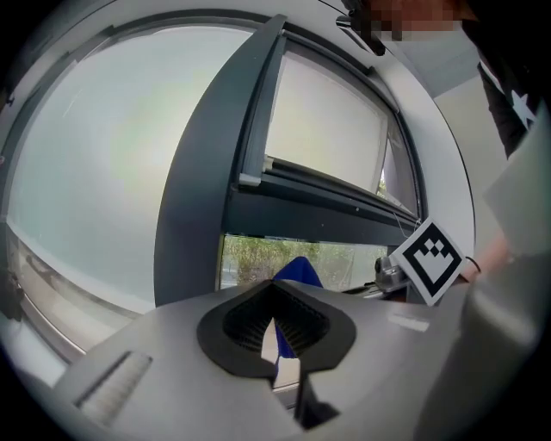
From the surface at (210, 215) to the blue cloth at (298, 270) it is 126 millimetres.
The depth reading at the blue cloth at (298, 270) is 154 millimetres.
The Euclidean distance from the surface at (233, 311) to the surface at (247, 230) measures 143 millimetres.
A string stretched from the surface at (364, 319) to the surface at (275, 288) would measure 67 millimetres.
